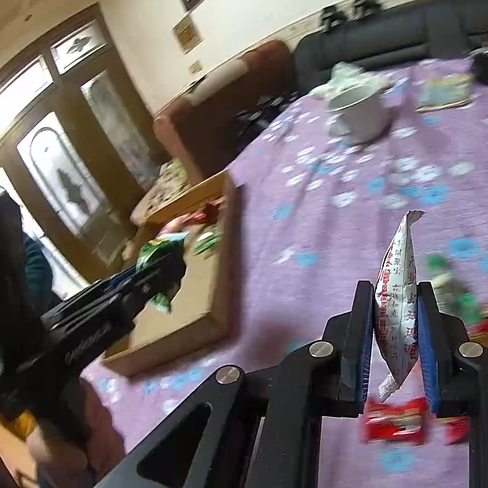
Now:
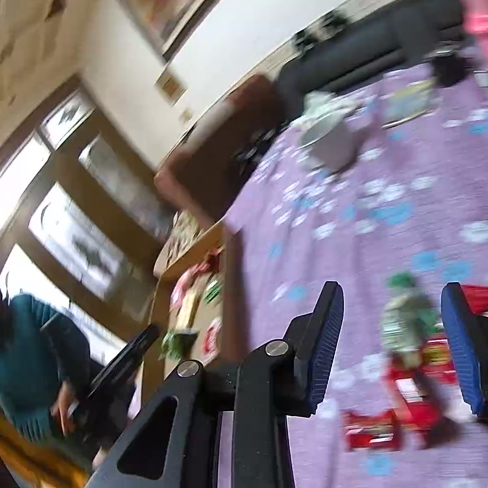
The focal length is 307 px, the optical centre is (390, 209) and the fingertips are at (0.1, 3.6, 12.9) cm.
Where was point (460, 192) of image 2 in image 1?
out of view
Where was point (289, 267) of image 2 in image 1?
[299, 231]
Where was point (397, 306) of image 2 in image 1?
[436, 286]
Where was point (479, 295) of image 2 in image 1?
out of view
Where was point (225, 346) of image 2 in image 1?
[216, 303]
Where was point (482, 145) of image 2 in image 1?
out of view
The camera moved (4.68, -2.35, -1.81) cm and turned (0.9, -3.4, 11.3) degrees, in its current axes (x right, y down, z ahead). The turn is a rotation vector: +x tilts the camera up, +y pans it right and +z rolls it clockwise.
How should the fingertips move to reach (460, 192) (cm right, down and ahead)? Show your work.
In image 1: out of view, so can't triangulate
Depth ≈ 28.6 cm
Right of the camera ≈ 6.7 cm
Down from the camera ≈ -1.7 cm
Offset = (right, down, depth) - fingertips = (6.7, -1.7, 28.6) - (0.1, 3.6, 12.9) = (6.6, -5.3, 15.7) cm
Between the fingers? no
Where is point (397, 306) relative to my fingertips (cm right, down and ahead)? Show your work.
In image 1: (436, 286)
Lens distortion: small
Without the rotation = (436, 286) rotated by (-0.9, 3.4, -11.3) degrees = (470, 280)
Shift in x = 470 - 397 = 73 px
Pixels from centre = 470 - 390 = 80 px
Depth = (focal length * move right - pixels from centre * move ahead) / shift = (307 * 4.68 - 80 * (-1.81)) / 73 = (1436.76 - (-144.8)) / 73 = 1581.56 / 73 = 21.7 cm
Right of the camera ≈ 0.5 cm
Down from the camera ≈ 7.0 cm
Offset = (right, down, depth) - fingertips = (0.5, 7.0, 21.7) - (0.1, 3.6, 12.9) = (0.4, 3.4, 8.8) cm
Between the fingers? no
